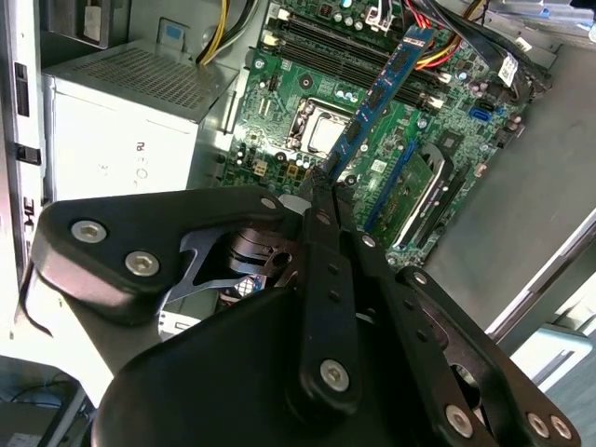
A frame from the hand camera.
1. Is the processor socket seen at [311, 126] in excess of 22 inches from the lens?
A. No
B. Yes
A
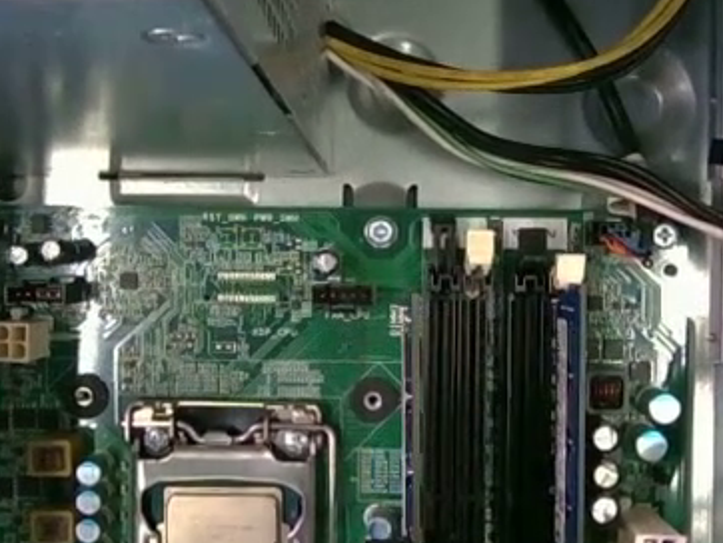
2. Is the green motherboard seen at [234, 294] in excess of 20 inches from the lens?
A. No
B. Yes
A
